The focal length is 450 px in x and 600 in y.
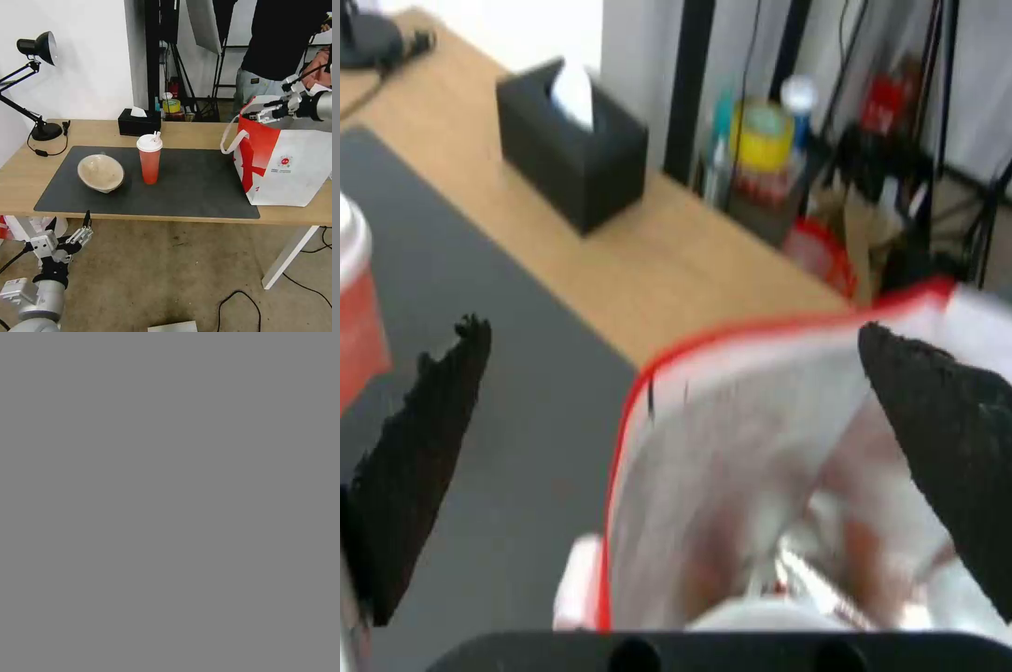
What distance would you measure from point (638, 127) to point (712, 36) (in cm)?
34.2

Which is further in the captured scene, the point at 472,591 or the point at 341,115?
the point at 341,115

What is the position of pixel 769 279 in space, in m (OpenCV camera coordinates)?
(0.134, -0.062, 0.672)

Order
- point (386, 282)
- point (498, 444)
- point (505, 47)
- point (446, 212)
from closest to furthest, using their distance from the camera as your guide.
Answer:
point (498, 444) < point (386, 282) < point (446, 212) < point (505, 47)

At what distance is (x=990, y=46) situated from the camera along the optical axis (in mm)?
2371

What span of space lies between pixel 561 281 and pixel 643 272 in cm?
11.3

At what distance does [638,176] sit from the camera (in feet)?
2.190

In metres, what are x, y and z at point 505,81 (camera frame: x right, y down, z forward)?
(-0.249, -0.278, 0.641)

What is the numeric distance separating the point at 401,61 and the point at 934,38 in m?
2.130

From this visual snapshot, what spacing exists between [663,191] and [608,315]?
229mm

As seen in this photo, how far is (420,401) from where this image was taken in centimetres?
8.4

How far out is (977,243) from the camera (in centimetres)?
184.9

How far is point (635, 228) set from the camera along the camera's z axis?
0.675 meters

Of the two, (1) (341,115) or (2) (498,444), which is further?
(1) (341,115)

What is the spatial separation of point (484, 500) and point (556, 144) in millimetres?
356

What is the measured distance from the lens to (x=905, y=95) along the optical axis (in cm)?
238.2

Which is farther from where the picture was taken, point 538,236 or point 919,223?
point 919,223

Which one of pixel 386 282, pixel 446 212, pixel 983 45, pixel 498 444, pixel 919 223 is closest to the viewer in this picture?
pixel 498 444

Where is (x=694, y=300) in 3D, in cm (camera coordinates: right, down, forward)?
(2.3, -3.7, 62.2)

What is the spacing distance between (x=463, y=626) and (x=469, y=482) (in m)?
0.102

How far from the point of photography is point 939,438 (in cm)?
10.1

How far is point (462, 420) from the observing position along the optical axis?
10.1 cm

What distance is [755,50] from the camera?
1.085 meters
